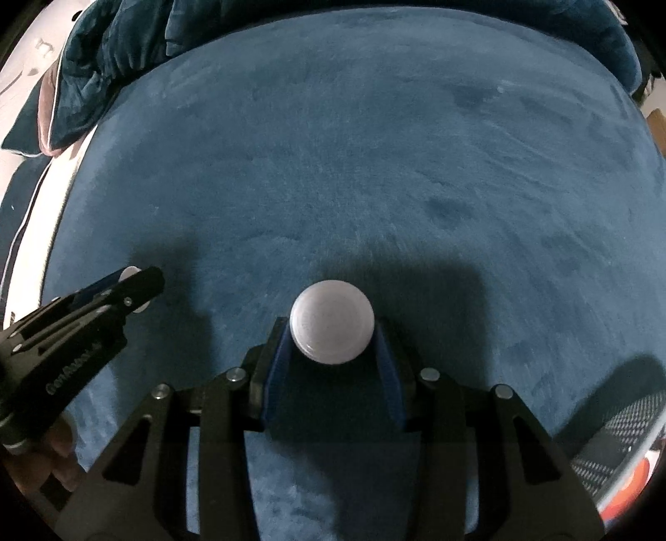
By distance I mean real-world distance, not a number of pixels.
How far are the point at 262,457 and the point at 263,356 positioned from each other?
9.3cm

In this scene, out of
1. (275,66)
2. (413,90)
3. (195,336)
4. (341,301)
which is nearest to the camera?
(341,301)

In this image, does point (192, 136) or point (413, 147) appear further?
point (192, 136)

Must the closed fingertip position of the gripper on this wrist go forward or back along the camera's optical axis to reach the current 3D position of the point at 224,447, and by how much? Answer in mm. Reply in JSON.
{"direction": "back", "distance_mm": 82}

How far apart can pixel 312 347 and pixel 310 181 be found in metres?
0.114

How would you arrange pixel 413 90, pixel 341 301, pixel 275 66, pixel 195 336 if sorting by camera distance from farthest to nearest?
pixel 275 66
pixel 413 90
pixel 195 336
pixel 341 301

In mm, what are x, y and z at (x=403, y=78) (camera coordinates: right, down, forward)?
(71, -178, 189)

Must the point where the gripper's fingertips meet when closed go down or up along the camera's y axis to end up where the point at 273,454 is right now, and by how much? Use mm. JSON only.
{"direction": "down", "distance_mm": 80}

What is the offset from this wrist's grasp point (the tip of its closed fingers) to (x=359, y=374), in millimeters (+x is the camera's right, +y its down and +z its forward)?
(15, 24, 3)

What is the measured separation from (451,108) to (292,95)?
0.480 feet

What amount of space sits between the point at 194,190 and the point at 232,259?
7.9 cm

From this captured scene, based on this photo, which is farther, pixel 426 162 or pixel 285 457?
pixel 426 162

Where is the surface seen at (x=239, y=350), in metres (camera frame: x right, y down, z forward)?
(-0.056, 0.053, 0.145)

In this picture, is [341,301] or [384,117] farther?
[384,117]

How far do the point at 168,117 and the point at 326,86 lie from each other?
8.10 inches

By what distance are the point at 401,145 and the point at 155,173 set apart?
0.234m

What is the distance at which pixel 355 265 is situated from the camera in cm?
15.2

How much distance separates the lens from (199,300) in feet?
0.522

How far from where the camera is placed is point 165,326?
0.522ft

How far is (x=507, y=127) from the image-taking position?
159mm

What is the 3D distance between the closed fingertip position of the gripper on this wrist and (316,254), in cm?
5.2

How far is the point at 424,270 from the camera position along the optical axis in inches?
5.69

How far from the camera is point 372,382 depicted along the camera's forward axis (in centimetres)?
13.0

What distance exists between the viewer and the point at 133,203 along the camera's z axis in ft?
0.661

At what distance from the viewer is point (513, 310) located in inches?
5.00

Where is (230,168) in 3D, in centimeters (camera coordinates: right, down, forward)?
(-8.1, -7.8, 18.7)

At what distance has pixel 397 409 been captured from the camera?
7.1 centimetres
